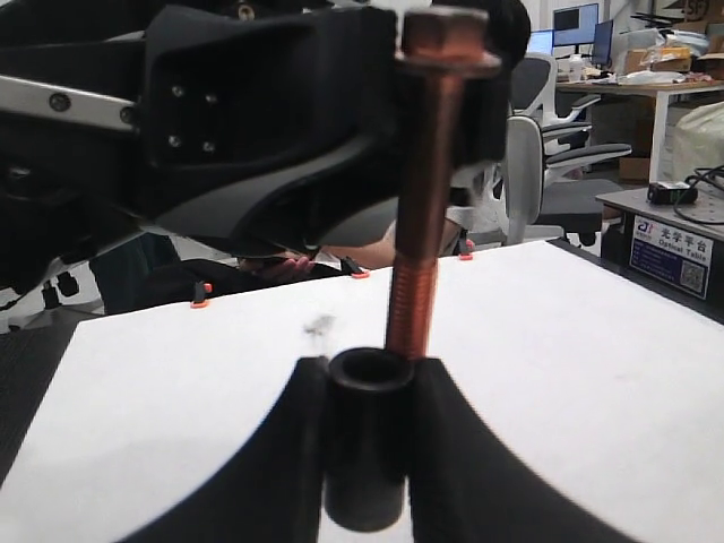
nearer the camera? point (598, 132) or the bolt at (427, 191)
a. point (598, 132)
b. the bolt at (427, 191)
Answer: b
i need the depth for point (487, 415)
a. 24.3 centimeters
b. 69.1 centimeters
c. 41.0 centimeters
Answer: c
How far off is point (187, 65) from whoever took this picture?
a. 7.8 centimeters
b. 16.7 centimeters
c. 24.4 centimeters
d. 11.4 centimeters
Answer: d
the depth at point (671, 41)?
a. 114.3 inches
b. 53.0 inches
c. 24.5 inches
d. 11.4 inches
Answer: a
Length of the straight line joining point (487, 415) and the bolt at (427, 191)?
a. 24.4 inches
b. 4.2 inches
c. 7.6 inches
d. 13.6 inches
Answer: d
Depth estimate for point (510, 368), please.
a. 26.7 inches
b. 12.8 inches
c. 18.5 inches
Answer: c
